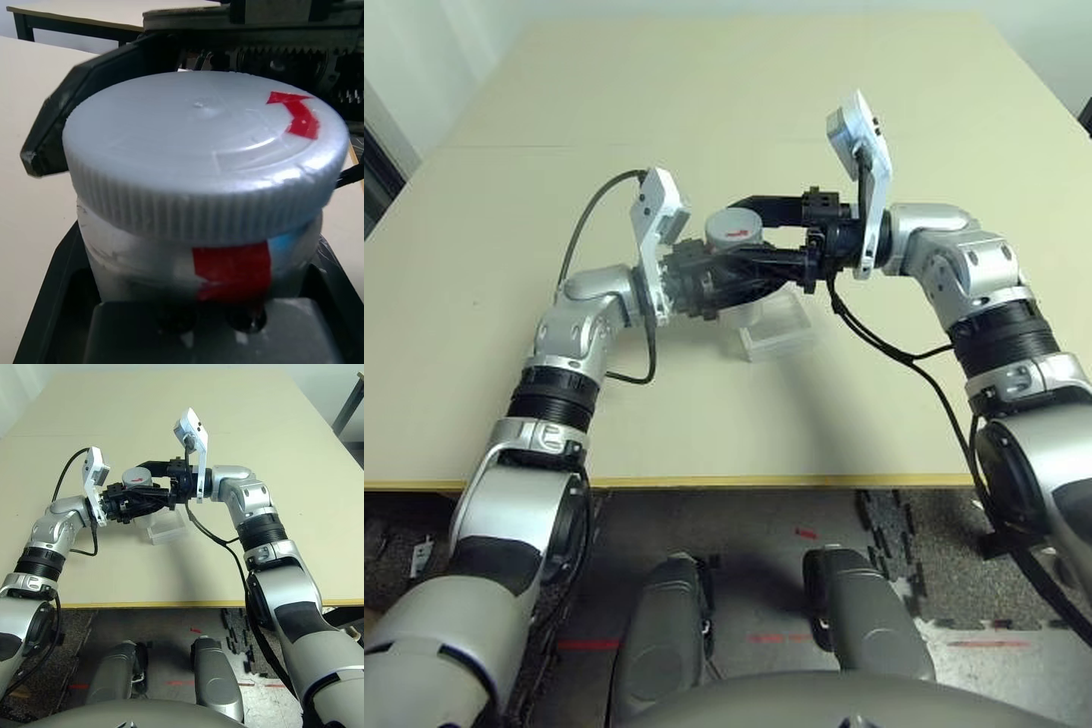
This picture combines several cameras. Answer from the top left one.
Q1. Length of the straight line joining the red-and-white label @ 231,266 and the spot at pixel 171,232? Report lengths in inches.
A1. Somewhere around 0.6 in.

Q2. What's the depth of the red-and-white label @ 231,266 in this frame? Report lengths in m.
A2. About 0.061 m.

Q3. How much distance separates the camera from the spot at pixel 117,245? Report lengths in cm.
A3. Around 6.3 cm.

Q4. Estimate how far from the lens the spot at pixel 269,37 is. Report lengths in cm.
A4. 11.3 cm.

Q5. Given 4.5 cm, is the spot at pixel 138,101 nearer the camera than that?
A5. no

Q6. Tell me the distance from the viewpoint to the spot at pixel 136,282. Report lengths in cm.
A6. 6.6 cm.

